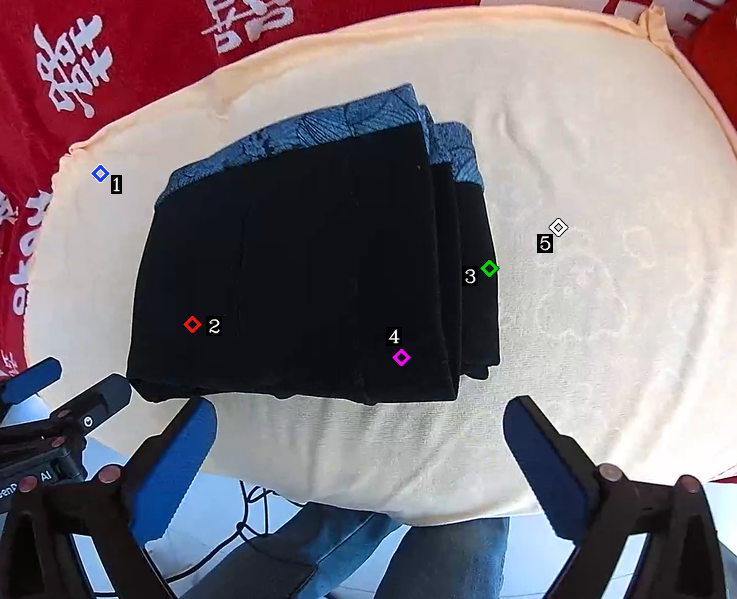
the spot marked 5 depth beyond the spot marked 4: 5.3 centimetres
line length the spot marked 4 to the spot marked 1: 56.4 centimetres
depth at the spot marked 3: 18.4 centimetres
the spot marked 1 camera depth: 40.4 centimetres
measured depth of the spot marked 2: 21.0 centimetres
